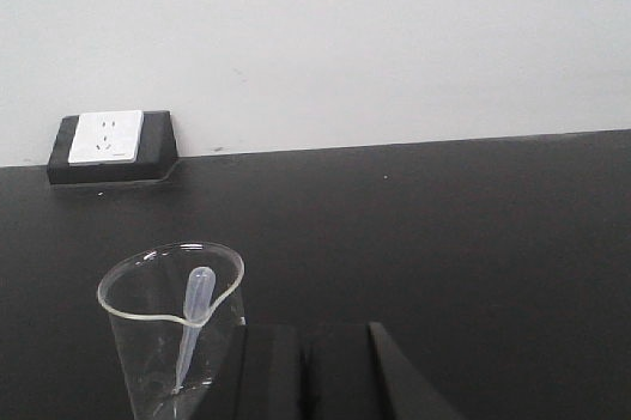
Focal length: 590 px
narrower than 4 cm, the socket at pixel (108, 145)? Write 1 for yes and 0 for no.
0
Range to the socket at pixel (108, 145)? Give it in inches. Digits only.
30.3
